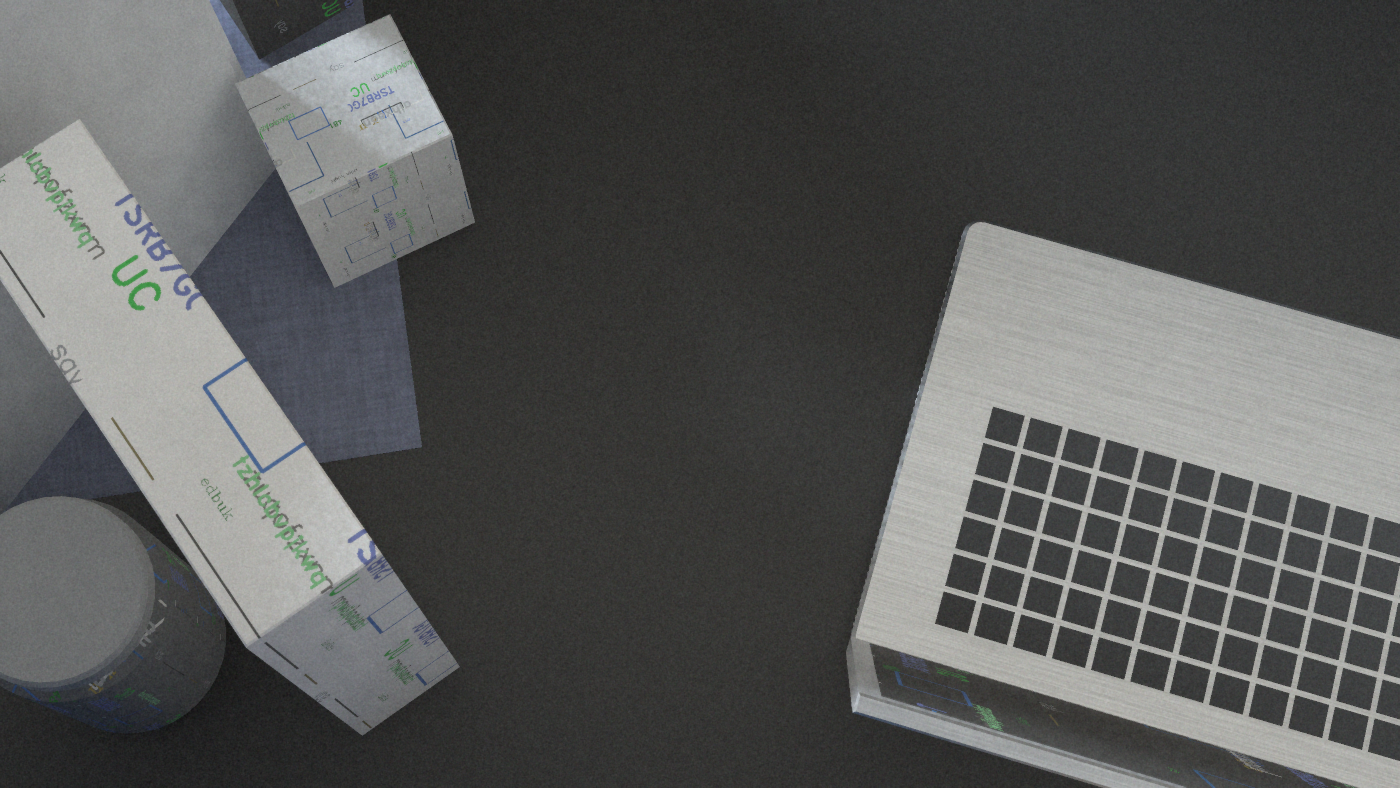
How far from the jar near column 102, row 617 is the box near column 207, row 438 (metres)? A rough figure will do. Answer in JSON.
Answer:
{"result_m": 0.15}
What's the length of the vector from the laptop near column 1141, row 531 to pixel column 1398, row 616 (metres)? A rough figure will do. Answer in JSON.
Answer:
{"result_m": 0.13}
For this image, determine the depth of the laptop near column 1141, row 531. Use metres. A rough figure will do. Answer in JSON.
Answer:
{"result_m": 0.97}
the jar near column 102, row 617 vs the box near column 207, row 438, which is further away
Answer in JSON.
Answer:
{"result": "jar"}
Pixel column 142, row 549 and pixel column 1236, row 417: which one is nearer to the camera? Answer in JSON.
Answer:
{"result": "pixel column 142, row 549"}
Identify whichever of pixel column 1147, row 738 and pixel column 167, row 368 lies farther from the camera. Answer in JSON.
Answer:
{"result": "pixel column 1147, row 738"}
